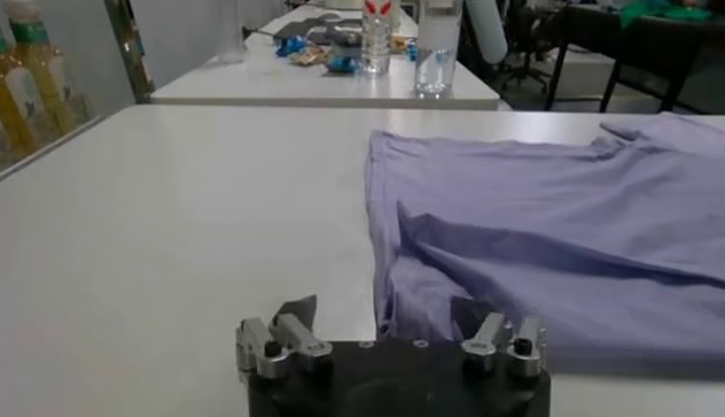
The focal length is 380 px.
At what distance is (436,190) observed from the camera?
368 mm

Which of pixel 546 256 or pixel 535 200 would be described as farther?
pixel 535 200

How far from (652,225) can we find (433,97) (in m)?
0.392

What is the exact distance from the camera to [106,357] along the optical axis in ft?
0.691

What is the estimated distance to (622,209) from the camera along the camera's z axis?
343mm

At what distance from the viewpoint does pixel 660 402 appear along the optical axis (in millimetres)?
190

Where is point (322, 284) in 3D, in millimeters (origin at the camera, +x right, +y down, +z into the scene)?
(-27, 52, 261)

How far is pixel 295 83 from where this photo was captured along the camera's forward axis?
2.305 ft

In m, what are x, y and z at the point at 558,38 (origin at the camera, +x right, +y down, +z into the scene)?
(1.505, -1.304, 2.909)

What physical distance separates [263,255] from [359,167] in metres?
0.167

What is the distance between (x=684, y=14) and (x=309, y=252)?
2746 mm

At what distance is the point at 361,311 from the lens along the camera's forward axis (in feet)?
0.793

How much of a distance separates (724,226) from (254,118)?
53.1cm

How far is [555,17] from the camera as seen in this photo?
2.874m

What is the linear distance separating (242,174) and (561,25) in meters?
3.040

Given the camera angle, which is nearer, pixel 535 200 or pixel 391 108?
pixel 535 200

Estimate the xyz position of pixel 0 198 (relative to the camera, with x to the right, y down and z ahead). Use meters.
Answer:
(-0.338, -0.010, 0.350)

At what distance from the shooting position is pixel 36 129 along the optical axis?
1.851 feet

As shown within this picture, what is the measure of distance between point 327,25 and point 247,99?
2.839 feet

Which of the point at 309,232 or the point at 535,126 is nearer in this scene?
the point at 309,232

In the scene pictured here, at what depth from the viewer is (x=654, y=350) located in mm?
212

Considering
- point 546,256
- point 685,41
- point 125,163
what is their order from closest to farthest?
point 546,256 → point 125,163 → point 685,41

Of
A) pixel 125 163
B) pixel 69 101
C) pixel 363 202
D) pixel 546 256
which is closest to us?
pixel 546 256
